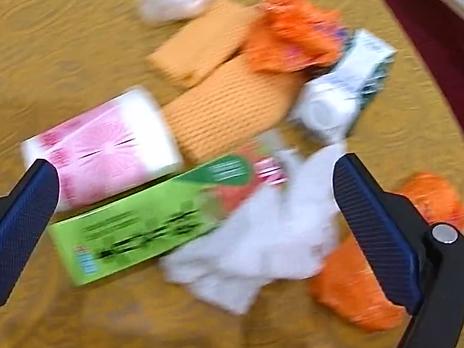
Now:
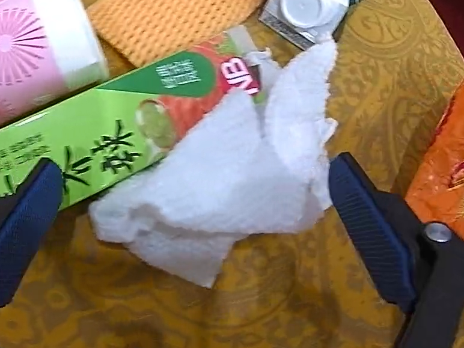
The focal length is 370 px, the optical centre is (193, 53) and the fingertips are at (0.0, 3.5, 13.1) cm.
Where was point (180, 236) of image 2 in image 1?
[226, 279]
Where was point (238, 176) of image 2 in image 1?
[268, 238]
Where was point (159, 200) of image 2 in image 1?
[213, 255]
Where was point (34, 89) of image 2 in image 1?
[128, 179]
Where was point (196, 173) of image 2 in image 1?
[238, 235]
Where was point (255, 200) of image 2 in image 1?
[279, 256]
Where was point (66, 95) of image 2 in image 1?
[150, 184]
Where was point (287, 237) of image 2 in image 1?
[305, 282]
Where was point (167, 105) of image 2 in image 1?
[219, 192]
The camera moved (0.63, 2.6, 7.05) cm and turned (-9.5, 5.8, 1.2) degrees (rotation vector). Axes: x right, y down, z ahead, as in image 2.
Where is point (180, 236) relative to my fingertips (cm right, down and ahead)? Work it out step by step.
In image 1: (226, 279)
Lens distortion: too large to triangulate
Depth ≈ 12.8 cm
Right of the camera ≈ -0.5 cm
Down from the camera ≈ 6.9 cm
From the fingertips = (right, down, depth) - fingertips = (-0.5, 6.9, 12.8) - (0.0, 3.5, 13.1) = (-0.5, 3.4, -0.3) cm
Would closing now pinch that exact spot? no
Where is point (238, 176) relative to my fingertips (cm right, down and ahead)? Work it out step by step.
In image 1: (268, 238)
Lens distortion: too large to triangulate
Depth ≈ 13.1 cm
Right of the camera ≈ 1.7 cm
Down from the camera ≈ 4.6 cm
From the fingertips = (right, down, depth) - fingertips = (1.7, 4.6, 13.1) - (0.0, 3.5, 13.1) = (1.7, 1.1, 0.0) cm
Would closing now pinch that exact spot? maybe
